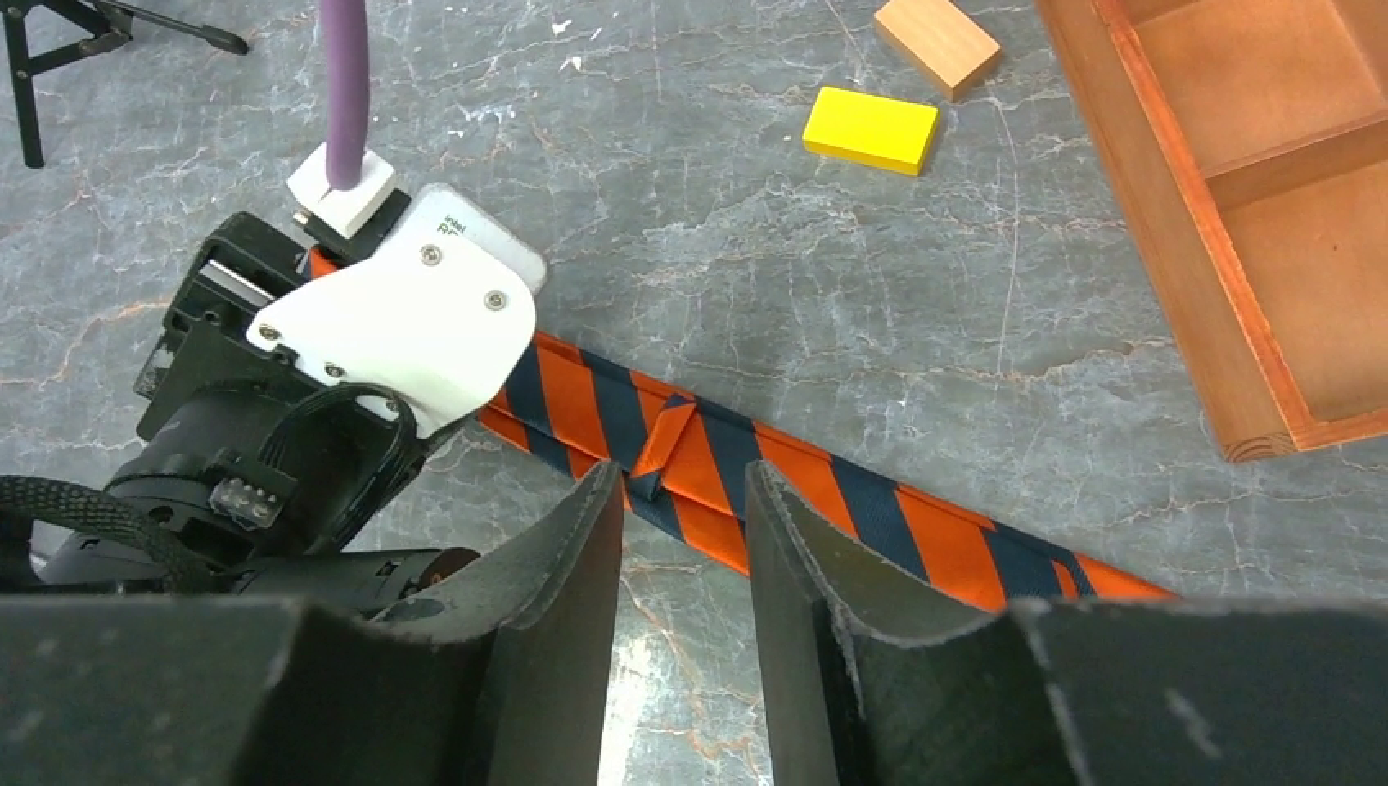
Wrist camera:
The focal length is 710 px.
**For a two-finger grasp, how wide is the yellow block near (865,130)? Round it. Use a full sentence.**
A gripper closing on the yellow block near (865,130) needs an opening of about 3 centimeters.

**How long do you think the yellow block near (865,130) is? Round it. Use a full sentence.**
Lengthwise, the yellow block near (865,130) comes in at around 5 centimeters.

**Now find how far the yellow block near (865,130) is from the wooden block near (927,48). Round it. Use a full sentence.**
Measured in 3D, the distance from the wooden block near (927,48) to the yellow block near (865,130) is 4 centimeters.

